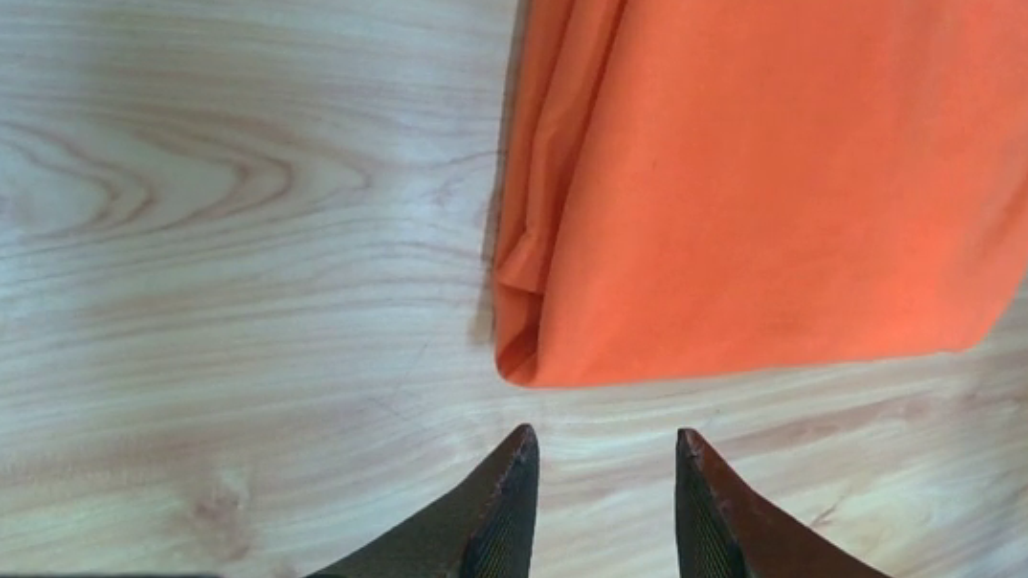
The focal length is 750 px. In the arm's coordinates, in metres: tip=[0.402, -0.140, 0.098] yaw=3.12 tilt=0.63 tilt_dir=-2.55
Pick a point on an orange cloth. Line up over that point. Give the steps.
Orange cloth: at (785, 144)
Spot straight below the gripper: (454, 291)
Error right in the image ≈ 0.094 m
Error up in the image ≈ 0.037 m
Image right, in the arm's axes = (cos(yaw), sin(yaw)) = (cos(3.12), sin(3.12)) = (-1.000, 0.022)
Image up, in the arm's axes = (-sin(yaw), cos(yaw)) = (-0.022, -1.000)
Move = error right * image right + error up * image up = 0.094 * (-1.000, 0.022) + 0.037 * (-0.022, -1.000) = (-0.095, -0.035) m
Target = tip + move = (0.402, -0.140) + (-0.095, -0.035) = (0.307, -0.175) m
Length of the move = sqrt((-0.095)^2 + (-0.035)^2) = 0.101 m
Lined up to begin with (within 0.02 m)? 0.101 >= 0.02, so no
